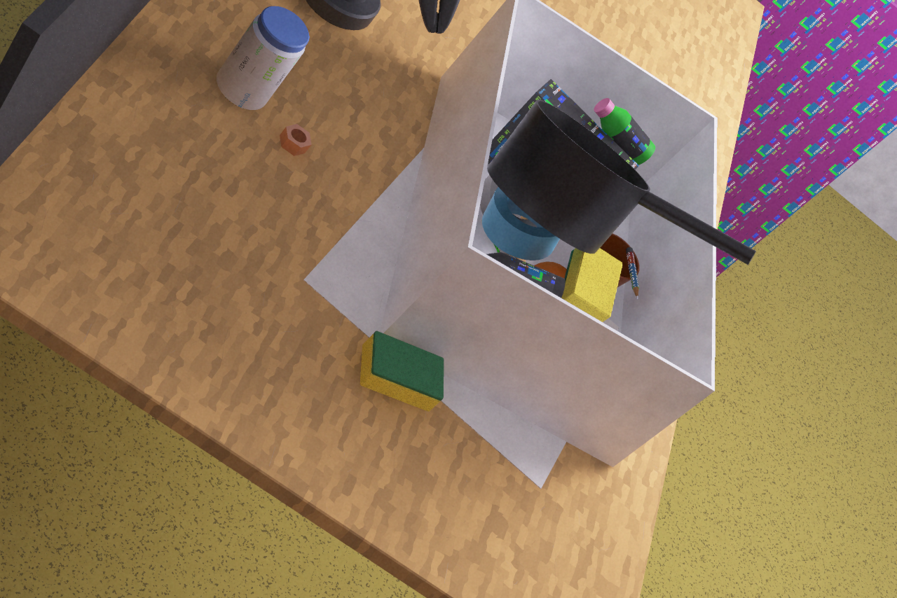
How far away from the viewer does the sponge at (592, 282) sit? (Unit: feet) Return JSON.
Answer:
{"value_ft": 6.6}
How far away from the viewer does the nut at (295, 139) sit? (Unit: feet) Return JSON.
Answer:
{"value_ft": 6.7}
How far away from the viewer does the pencil at (633, 271) sit? (Unit: feet) Return JSON.
Answer:
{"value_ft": 7.2}
How far away from the viewer does the bottle at (624, 131) sit? (Unit: feet) Return JSON.
Answer:
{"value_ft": 7.2}
How far away from the viewer does the spot at pixel (815, 318) sit? (Unit: feet) Return JSON.
Answer:
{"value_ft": 14.5}
How far away from the viewer does the spot at pixel (693, 162) sit? (Unit: feet) Return JSON.
Answer:
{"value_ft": 7.6}
